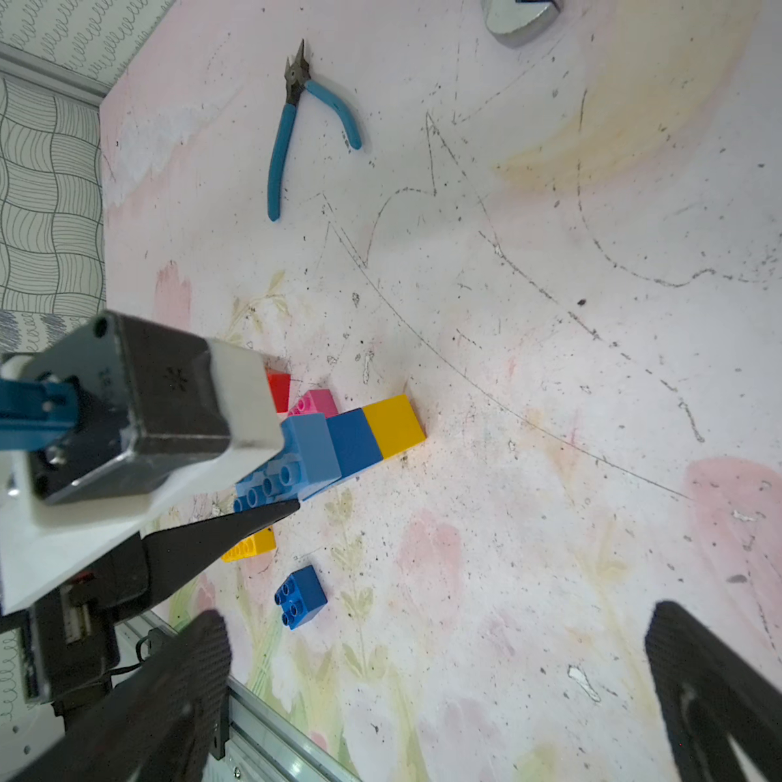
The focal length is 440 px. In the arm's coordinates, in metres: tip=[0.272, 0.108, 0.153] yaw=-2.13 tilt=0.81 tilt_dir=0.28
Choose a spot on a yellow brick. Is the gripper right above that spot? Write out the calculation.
Yellow brick: at (393, 419)
Spot straight below the gripper: (621, 508)
Gap right in the image ≈ -0.125 m
Gap up in the image ≈ 0.036 m
Image right, in the arm's axes = (cos(yaw), sin(yaw)) = (cos(-2.13), sin(-2.13)) = (-0.531, -0.848)
Image up, in the arm's axes = (-sin(yaw), cos(yaw)) = (0.848, -0.531)
Move = gap right × image right + gap up × image up = -0.125 × (-0.531, -0.848) + 0.036 × (0.848, -0.531) = (0.097, 0.087) m
Target = tip + move = (0.272, 0.108) + (0.097, 0.087) = (0.369, 0.195) m
Distance to move = √(0.097² + 0.087²) = 0.130 m
Lined up (within 0.02 m)? 0.130 ≥ 0.02, so no
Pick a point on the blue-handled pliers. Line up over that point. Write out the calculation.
Blue-handled pliers: at (302, 83)
Spot straight below the gripper: (621, 508)
Gap right in the image ≈ -0.229 m
Gap up in the image ≈ 0.279 m
Image right, in the arm's axes = (cos(yaw), sin(yaw)) = (cos(-2.13), sin(-2.13)) = (-0.531, -0.848)
Image up, in the arm's axes = (-sin(yaw), cos(yaw)) = (0.848, -0.531)
Move = gap right × image right + gap up × image up = -0.229 × (-0.531, -0.848) + 0.279 × (0.848, -0.531) = (0.358, 0.046) m
Target = tip + move = (0.272, 0.108) + (0.358, 0.046) = (0.630, 0.154) m
Distance to move = √(0.358² + 0.046²) = 0.361 m
Lined up before moving (within 0.02 m)? 0.361 ≥ 0.02, so no
